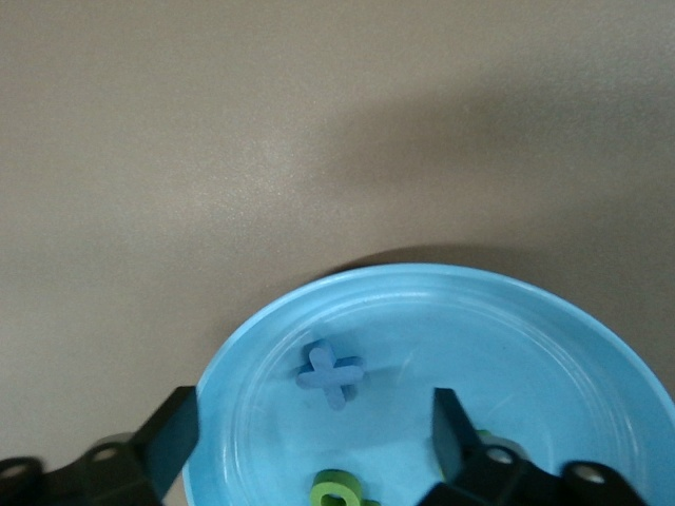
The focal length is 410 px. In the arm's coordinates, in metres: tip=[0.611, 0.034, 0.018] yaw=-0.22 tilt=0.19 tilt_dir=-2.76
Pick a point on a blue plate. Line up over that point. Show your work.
Blue plate: pixel (542, 378)
Where the gripper would land: (320, 398)
Offset right in the image ≈ 0.091 m
Offset up in the image ≈ 0.012 m
Image right, in the arm's axes = (cos(yaw), sin(yaw)) = (cos(-0.22), sin(-0.22)) = (0.976, -0.218)
Image up, in the arm's axes = (-sin(yaw), cos(yaw)) = (0.218, 0.976)
Move = offset right × image right + offset up × image up = 0.091 × (0.976, -0.218) + 0.012 × (0.218, 0.976) = (0.091, -0.008) m
Goal = tip + move = (0.611, 0.034) + (0.091, -0.008) = (0.702, 0.026) m
Distance to move = √(0.091² + (-0.008)²) = 0.091 m
Lined up before moving (within 0.02 m)? 0.091 ≥ 0.02, so no
